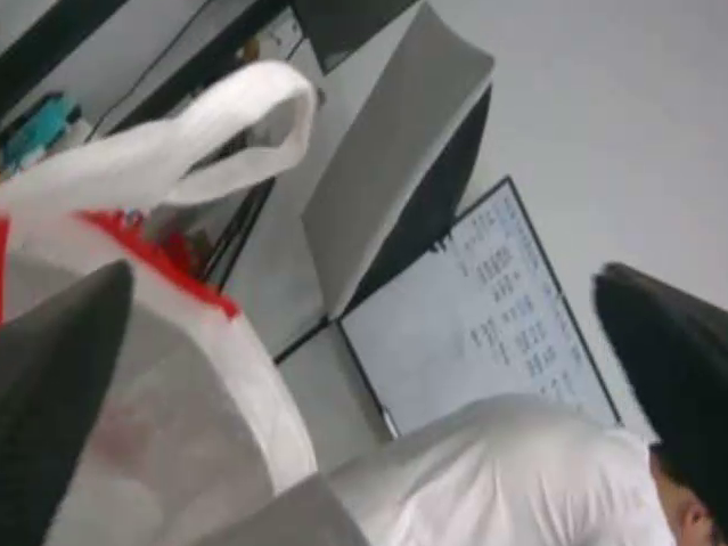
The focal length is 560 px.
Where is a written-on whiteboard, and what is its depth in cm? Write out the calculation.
Location: (473, 323)
Edges: (372, 385), (564, 299)
Span in pixels = √((564 − 372)² + (385 − 299)²) = 210 px
Actual span ≈ 86.5 cm
Distance from the camera = focal length × actual span ÷ span in pixels = 560 × 86.5 ÷ 210 = 230.7 cm
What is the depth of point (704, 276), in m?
2.347
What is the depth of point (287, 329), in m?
2.784
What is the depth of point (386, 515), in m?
1.029
